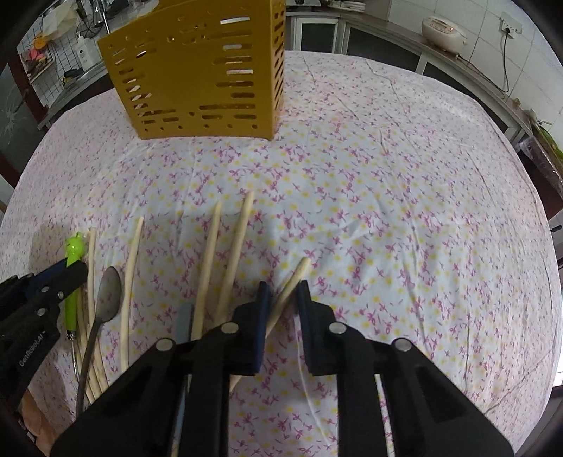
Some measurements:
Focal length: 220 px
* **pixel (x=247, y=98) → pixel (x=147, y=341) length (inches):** 7.4
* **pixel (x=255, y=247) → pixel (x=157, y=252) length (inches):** 2.7
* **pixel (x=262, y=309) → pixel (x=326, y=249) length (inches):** 2.4
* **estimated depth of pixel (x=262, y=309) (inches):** 3.7
